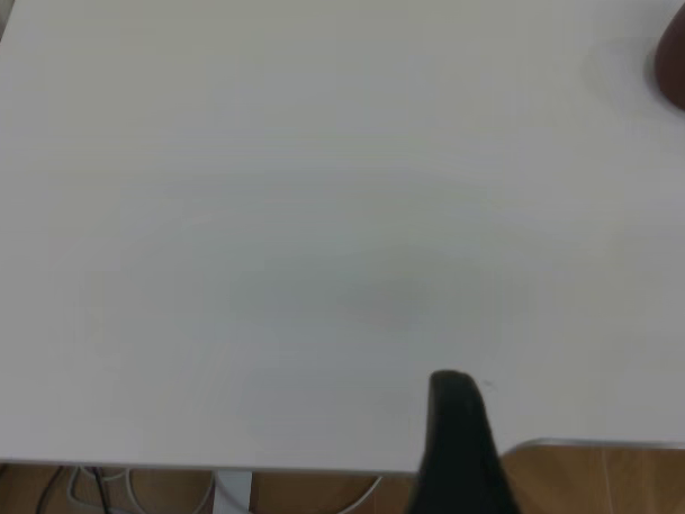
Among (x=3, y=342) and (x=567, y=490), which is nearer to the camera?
(x=3, y=342)

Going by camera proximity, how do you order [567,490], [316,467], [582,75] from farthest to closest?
[567,490] → [582,75] → [316,467]

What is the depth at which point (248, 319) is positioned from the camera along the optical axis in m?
0.498

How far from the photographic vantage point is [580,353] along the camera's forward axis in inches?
18.85

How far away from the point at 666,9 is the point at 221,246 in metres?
0.440

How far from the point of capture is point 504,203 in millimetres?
533

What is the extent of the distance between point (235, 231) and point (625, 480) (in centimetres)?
95.0

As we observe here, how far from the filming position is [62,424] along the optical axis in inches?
18.51

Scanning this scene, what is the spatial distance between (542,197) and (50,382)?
15.17 inches

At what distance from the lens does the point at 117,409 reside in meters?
0.473

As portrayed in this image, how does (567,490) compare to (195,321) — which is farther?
(567,490)

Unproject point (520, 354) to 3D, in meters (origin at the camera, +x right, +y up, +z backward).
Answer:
(0.123, -0.068, -0.480)

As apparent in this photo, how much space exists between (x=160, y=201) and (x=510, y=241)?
0.893ft

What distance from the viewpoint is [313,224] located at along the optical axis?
531 mm

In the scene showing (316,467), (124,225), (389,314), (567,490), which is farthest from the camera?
(567,490)

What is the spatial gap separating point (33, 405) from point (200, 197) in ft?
0.630

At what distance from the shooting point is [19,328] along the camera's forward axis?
0.502 metres

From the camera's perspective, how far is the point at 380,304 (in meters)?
0.500

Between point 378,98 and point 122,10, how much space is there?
0.252 metres

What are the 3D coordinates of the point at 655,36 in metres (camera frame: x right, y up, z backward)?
(0.268, 0.190, -0.598)

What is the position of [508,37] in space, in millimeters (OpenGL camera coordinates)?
(144, 191, -604)

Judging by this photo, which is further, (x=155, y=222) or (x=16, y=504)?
(x=16, y=504)

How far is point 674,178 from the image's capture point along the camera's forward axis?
1.763ft
